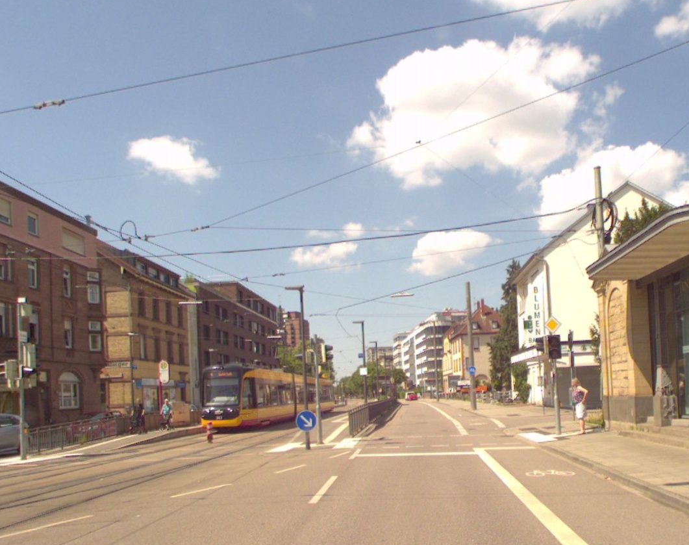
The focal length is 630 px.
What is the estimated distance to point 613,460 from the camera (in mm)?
11637

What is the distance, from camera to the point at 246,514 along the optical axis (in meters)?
8.19

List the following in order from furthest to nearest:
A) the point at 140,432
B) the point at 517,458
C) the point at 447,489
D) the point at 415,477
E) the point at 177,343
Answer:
the point at 177,343 → the point at 140,432 → the point at 517,458 → the point at 415,477 → the point at 447,489

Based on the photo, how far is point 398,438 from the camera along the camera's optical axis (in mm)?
20533

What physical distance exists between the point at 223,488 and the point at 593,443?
29.8 feet

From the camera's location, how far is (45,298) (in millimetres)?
42403

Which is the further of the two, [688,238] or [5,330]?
[5,330]

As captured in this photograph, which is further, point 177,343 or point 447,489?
point 177,343

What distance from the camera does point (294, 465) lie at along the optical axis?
14023 mm

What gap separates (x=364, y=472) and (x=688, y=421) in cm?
782

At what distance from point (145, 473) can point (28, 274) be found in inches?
1235

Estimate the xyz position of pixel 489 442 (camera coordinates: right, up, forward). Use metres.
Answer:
(4.41, -5.03, 18.03)

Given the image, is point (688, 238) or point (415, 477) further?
point (688, 238)

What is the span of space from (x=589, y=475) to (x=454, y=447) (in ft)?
21.6

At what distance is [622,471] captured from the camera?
10.1 m

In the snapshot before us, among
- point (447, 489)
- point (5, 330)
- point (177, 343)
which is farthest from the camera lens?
point (177, 343)

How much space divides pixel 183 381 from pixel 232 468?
52297 millimetres

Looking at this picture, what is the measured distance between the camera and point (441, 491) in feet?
30.9

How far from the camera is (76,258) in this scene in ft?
153

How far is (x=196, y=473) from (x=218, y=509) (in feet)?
18.7

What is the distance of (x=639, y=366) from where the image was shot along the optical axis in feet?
52.6

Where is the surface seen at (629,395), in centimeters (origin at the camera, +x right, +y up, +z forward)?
(787, -332, 1628)

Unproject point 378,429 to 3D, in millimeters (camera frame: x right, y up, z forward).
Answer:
(1564, -6731, 26555)
